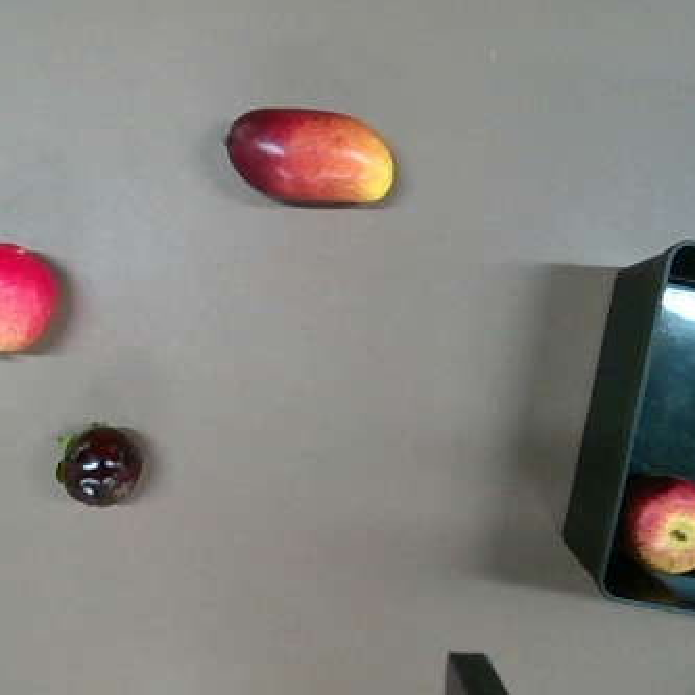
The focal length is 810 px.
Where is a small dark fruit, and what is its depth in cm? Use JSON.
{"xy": [99, 464], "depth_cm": 59.3}
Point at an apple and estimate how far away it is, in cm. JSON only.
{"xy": [670, 531], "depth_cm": 56.4}
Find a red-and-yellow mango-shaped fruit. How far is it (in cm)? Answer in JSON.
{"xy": [303, 155], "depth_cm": 56.3}
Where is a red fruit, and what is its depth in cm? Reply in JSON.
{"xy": [3, 295], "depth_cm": 56.6}
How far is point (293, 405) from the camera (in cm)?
63.3
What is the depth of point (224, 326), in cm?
63.0
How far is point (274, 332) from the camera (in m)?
0.629
